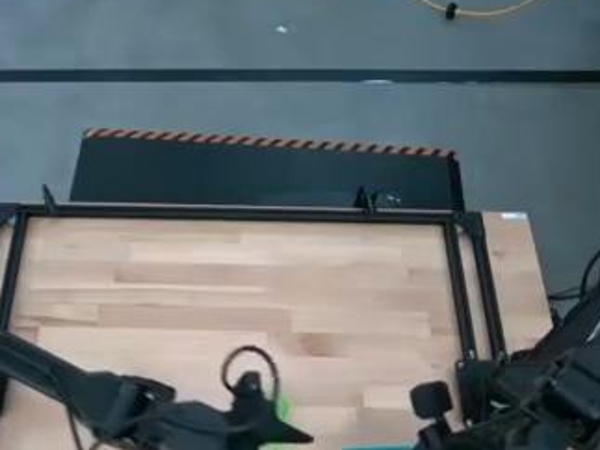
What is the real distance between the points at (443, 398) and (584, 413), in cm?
16.4
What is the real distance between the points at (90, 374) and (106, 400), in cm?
3.5
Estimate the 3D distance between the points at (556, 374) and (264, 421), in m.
0.32
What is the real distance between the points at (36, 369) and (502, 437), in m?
0.53
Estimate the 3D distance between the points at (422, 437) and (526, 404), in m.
0.14
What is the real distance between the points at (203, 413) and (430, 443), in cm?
30.9
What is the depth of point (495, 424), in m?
0.69
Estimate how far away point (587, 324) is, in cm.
81.8
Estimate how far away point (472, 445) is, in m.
0.68
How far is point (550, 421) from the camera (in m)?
0.62
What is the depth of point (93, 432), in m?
0.66
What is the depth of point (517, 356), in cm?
91.9
